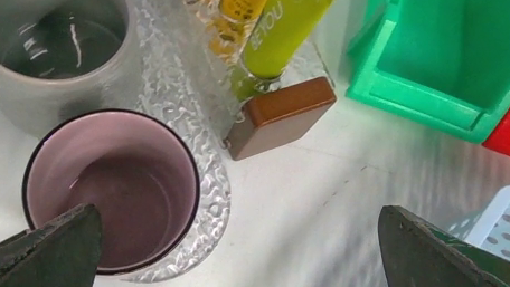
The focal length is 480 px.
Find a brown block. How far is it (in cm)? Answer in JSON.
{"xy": [284, 116], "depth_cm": 29.7}
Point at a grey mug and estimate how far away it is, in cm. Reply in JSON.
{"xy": [52, 46], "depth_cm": 34.7}
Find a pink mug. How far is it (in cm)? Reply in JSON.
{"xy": [112, 192], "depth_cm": 32.9}
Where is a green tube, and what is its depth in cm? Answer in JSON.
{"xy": [290, 1], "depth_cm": 25.7}
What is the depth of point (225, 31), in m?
0.32
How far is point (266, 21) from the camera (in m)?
0.28
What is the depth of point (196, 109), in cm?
36.9
